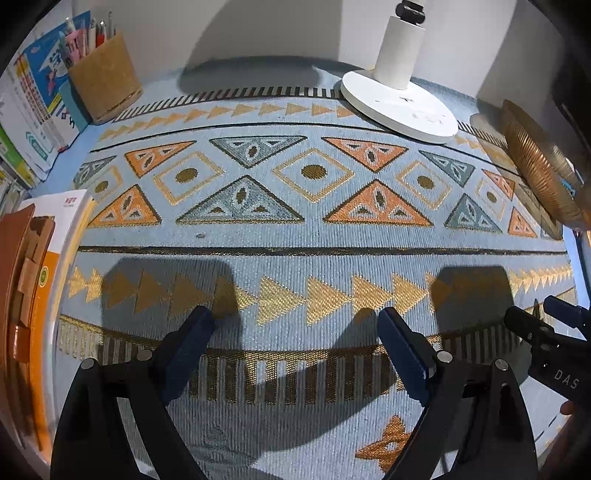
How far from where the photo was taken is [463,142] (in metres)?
0.210

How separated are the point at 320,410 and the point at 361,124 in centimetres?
23.8

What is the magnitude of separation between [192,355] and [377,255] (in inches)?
4.65

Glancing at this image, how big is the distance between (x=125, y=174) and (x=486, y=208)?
0.350 metres

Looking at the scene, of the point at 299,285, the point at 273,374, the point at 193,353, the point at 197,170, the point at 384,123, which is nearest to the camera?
the point at 193,353

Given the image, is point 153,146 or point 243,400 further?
point 153,146

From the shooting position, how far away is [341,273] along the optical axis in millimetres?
131

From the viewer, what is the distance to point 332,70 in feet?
0.851

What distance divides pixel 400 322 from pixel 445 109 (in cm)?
29.7

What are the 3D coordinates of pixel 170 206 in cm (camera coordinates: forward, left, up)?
(14.7, 9.0, 2.8)

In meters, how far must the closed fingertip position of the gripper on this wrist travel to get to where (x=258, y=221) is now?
0.056

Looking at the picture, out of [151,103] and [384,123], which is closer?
[384,123]

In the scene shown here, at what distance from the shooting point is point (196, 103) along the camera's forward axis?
0.692ft

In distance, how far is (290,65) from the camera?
258 mm

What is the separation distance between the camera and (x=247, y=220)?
14.4 centimetres

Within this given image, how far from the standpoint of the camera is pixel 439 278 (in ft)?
0.432

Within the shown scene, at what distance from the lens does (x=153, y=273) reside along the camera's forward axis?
12.5cm

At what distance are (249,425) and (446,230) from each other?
188 millimetres

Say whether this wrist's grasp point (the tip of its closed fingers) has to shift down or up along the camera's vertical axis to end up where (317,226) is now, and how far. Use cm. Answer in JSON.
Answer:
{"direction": "up", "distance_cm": 4.7}

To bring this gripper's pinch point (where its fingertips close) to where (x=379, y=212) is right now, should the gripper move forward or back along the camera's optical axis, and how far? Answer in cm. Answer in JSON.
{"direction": "forward", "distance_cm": 2.1}

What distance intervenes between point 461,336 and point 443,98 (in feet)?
1.236

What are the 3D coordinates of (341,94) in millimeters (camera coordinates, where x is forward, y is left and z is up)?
(225, -58, 182)

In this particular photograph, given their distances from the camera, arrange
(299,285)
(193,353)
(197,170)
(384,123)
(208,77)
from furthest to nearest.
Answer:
(208,77)
(384,123)
(197,170)
(299,285)
(193,353)

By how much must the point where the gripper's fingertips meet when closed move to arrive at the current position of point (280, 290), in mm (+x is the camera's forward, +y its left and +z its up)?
(-5, 7, 10)

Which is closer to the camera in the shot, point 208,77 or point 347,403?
point 347,403

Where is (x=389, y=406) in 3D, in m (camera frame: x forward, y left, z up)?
(0.097, -0.055, -0.091)

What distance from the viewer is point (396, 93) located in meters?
0.212
